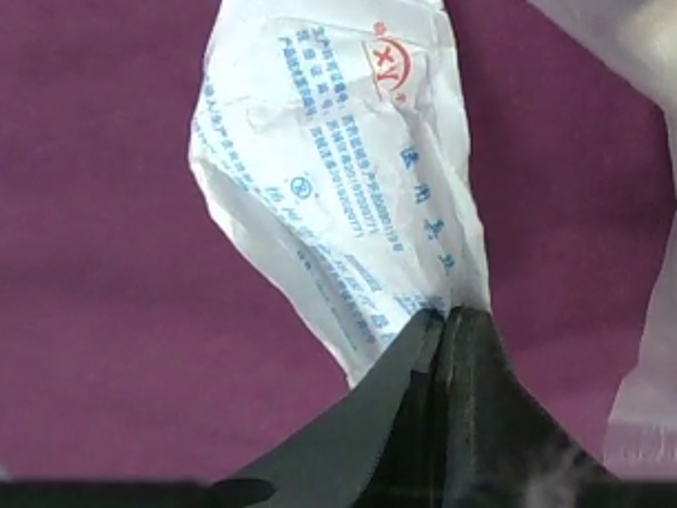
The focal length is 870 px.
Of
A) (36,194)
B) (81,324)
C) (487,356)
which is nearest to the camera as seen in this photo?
(487,356)

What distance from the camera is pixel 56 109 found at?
0.615 feet

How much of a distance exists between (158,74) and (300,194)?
4.5 centimetres

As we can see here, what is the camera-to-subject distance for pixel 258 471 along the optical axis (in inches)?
3.30

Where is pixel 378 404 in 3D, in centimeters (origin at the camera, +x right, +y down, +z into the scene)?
(0.5, 1.7, 9.9)

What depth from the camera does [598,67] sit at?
13.2 cm

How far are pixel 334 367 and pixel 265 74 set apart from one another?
89mm

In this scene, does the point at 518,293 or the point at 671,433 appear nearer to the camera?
the point at 671,433

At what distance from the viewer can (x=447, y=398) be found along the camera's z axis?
10.1 cm

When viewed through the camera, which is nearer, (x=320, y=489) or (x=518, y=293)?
(x=320, y=489)

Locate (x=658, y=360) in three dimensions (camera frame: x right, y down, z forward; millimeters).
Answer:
(53, 18, 140)

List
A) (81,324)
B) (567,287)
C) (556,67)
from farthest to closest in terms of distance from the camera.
(81,324)
(567,287)
(556,67)

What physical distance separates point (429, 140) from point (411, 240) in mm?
17

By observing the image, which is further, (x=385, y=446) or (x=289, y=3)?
(x=289, y=3)

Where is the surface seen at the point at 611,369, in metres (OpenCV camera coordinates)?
(0.056, 0.024, 0.173)

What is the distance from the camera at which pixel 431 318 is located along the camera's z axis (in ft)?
0.45

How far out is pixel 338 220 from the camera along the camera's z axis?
0.14 m

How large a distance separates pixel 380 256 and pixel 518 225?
0.03 m

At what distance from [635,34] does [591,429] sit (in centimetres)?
10.3

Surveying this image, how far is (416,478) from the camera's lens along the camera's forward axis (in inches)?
3.19

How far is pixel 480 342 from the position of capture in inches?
4.75

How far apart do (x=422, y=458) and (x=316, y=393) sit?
0.432 feet

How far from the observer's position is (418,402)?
100 mm
